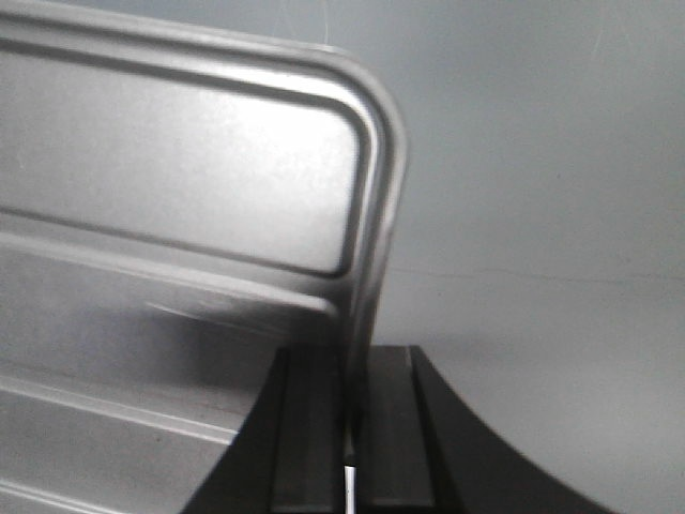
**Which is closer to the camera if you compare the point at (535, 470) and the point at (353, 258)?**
the point at (535, 470)

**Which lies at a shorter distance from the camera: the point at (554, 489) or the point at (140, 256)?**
the point at (554, 489)

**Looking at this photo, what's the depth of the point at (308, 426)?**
8.6 cm

